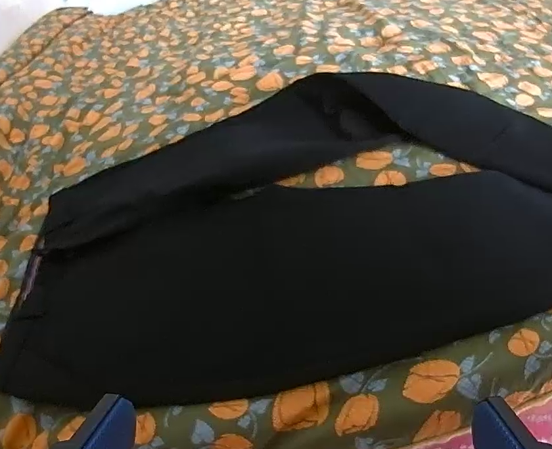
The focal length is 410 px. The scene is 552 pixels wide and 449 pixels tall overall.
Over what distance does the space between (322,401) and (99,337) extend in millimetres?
223

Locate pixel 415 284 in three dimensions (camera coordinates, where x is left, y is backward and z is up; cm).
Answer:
(-11.6, -31.9, -4.8)

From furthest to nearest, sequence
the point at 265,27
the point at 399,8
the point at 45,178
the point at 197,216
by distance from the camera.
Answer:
the point at 265,27
the point at 399,8
the point at 45,178
the point at 197,216

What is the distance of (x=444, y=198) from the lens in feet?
1.241

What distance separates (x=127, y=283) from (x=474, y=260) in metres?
0.338

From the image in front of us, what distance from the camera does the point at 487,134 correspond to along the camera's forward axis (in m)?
0.430

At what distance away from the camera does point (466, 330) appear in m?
0.280

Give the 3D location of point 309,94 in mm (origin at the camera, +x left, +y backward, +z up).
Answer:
(-45, -553, 184)

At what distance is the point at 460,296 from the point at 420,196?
0.123m

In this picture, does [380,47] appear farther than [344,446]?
Yes

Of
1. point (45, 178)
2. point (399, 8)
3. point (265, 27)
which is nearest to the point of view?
point (45, 178)

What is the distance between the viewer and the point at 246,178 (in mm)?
466

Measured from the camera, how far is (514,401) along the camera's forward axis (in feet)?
0.780

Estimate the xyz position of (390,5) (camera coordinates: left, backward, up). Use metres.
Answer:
(-0.274, -0.887, 0.562)

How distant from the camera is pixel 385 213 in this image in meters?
0.384

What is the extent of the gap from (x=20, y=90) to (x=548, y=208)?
3.706 ft

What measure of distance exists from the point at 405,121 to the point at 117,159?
1.465 feet

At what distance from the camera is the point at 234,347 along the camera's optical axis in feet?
1.058

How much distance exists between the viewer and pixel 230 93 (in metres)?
0.697

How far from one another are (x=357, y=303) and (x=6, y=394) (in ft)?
1.236

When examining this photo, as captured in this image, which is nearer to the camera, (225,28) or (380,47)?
(380,47)

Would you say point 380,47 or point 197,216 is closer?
point 197,216

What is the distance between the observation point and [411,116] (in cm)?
46.2
